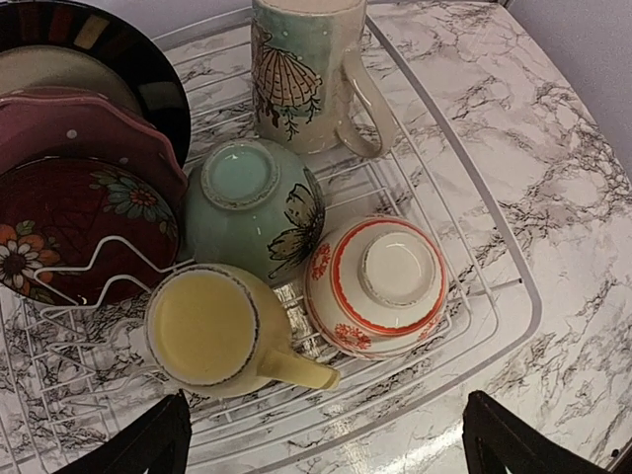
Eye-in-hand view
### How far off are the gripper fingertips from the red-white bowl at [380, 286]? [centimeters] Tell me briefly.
11.4 cm, roughly.

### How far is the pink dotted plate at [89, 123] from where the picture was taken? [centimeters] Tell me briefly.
13.9 cm or so.

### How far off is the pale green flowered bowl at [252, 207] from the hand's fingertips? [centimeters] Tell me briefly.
Estimated at 14.4 cm.

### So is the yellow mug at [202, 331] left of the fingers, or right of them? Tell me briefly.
Left, no doubt.

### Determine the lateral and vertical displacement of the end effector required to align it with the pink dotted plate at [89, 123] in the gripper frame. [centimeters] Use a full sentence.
Move the gripper 12.5 cm to the left and 8.7 cm up.

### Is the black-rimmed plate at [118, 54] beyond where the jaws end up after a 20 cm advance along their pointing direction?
no

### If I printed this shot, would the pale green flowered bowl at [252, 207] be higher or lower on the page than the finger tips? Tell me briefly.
In the shot, the pale green flowered bowl at [252, 207] appears higher than the finger tips.

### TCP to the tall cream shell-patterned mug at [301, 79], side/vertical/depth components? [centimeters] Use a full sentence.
1.5 cm to the left, 10.2 cm up and 17.0 cm forward to get there.

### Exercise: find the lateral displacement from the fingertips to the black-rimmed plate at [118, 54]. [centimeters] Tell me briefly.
11.8 cm to the left.

